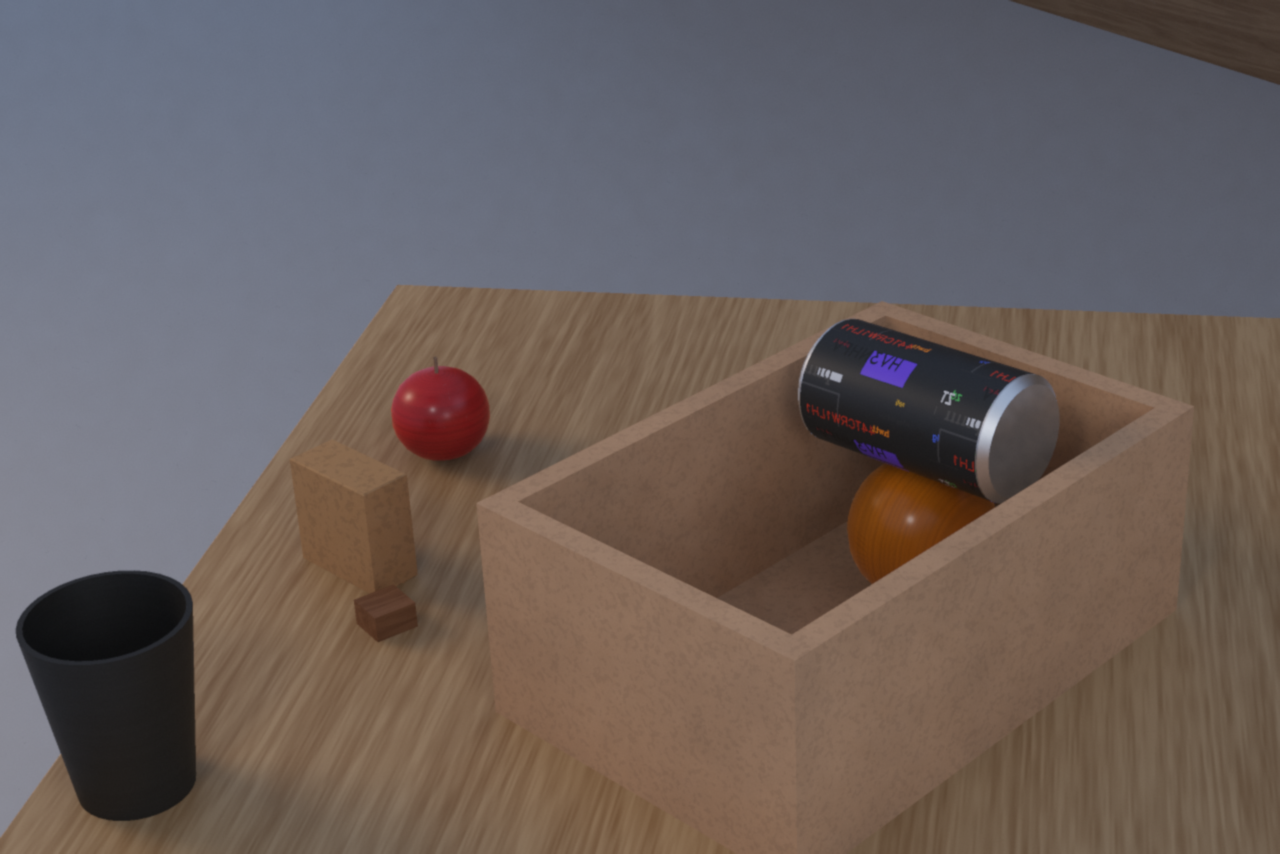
[request] In this picture, how far from the camera is pixel 513,224? [millimetres]
[reply] 3340mm
[request] Which is at a greater distance from the camera, the block at 385,613 or the cup at 121,699?
[reply] the block
[request] Is pixel 1010,437 less than 750mm from the camera? Answer yes or no.
[reply] no
[request] What's the 3D distance the cup at 121,699 to the block at 385,613? [millimetres]
[reply] 192mm
[request] I'd like the distance from the camera to the can at 929,409. [millimetres]
[reply] 1025mm
[request] What's the straight distance from the can at 929,409 over to pixel 842,592? [millimetres]
[reply] 144mm
[request] I want to know how far pixel 513,224 is from pixel 946,88. [millimetres]
[reply] 952mm
[request] How far is it from pixel 465,55 over to pixel 737,512? [millimetres]
[reply] 3143mm
